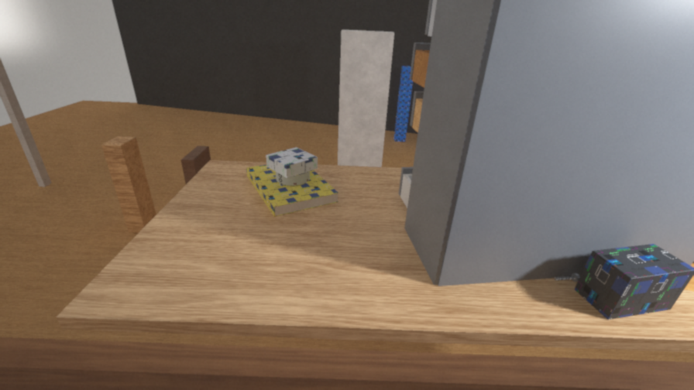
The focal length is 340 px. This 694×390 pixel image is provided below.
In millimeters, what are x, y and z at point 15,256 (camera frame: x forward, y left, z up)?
(1927, 1892, -351)

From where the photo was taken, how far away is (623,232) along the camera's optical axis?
0.57 metres

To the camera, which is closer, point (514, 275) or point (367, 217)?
point (514, 275)

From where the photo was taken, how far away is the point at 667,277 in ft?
1.64

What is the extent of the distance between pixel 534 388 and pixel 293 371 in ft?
0.47

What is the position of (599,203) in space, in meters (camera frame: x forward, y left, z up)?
(0.536, -0.401, -0.014)

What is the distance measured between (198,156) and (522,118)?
240.5 centimetres

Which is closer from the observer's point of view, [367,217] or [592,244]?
[592,244]

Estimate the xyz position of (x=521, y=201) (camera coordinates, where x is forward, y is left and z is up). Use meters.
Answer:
(0.512, -0.265, -0.010)

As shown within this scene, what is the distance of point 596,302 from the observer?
540 millimetres

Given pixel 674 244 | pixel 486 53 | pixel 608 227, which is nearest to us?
pixel 486 53

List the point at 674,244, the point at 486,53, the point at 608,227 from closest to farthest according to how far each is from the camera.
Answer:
the point at 486,53 → the point at 608,227 → the point at 674,244

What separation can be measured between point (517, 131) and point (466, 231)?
0.540 feet

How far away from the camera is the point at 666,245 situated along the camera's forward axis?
60.4 centimetres

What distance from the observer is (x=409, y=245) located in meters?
0.67

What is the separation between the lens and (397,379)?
0.655 feet

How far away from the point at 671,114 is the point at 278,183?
732 millimetres

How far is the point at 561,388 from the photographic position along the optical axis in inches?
7.88

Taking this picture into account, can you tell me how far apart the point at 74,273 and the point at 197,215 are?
5.313ft

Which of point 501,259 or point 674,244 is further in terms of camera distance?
point 674,244

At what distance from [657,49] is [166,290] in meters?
0.77

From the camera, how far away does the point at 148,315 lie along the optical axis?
495 millimetres

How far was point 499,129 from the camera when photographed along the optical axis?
0.45 meters
